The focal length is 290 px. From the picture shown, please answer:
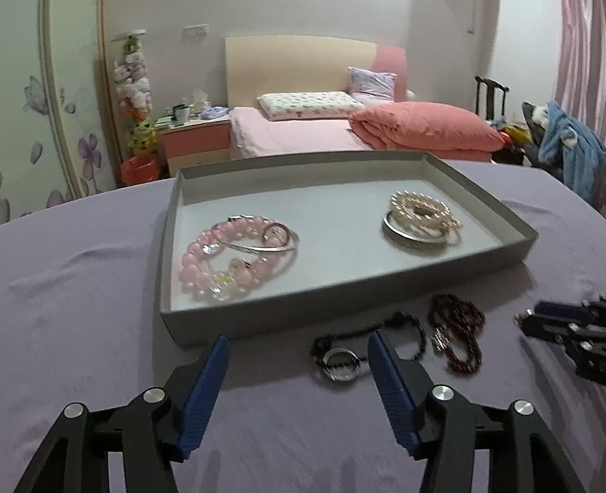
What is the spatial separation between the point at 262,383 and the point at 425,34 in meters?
2.91

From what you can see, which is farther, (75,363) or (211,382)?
(75,363)

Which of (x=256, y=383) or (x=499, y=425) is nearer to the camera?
(x=499, y=425)

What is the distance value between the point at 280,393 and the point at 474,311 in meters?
0.15

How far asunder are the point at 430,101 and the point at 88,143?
2.79 metres

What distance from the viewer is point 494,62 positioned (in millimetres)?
2096

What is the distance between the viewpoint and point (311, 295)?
160mm

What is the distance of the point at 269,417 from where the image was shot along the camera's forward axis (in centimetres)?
13.1

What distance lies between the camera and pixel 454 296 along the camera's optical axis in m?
0.20

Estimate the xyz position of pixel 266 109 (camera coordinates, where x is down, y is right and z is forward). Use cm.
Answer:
(-88.4, -23.3, 172.8)

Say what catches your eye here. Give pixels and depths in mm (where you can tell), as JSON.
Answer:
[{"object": "purple cloth", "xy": [63, 315], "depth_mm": 169}, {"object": "grey tray", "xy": [179, 325], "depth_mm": 147}, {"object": "thin silver bangle", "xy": [259, 239]}, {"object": "pink bead bracelets", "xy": [229, 265]}, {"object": "black bead bracelet", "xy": [361, 349]}]

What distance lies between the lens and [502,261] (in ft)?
0.71

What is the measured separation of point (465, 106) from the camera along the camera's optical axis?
2.49m

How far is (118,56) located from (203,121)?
82.0cm

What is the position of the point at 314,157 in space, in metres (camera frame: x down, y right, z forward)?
(-0.106, 0.014, 0.336)

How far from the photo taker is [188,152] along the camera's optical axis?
1749mm

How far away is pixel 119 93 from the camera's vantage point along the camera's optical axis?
57.62 inches

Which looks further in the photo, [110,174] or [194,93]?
[194,93]
